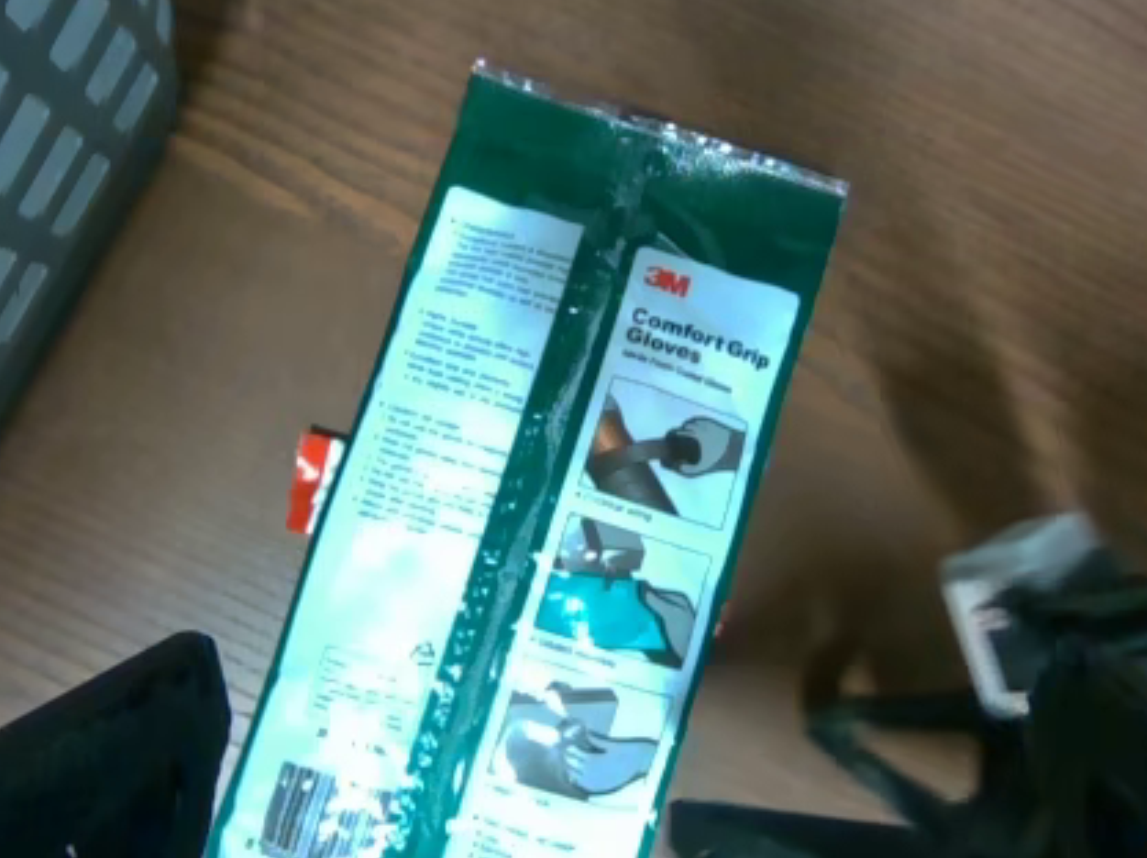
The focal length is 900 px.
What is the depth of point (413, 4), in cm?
34.0
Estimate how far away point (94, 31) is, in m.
0.24
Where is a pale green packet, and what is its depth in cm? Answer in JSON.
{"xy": [471, 713], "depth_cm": 28.5}
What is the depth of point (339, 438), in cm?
31.4
